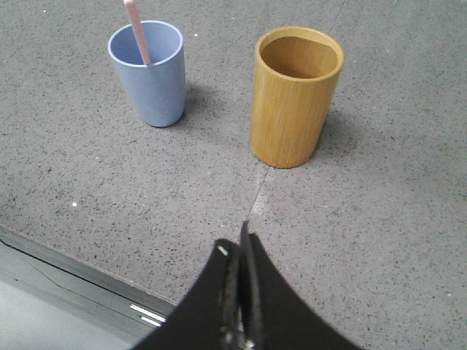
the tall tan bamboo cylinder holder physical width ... 7.6 cm
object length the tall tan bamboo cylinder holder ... 14.8 cm
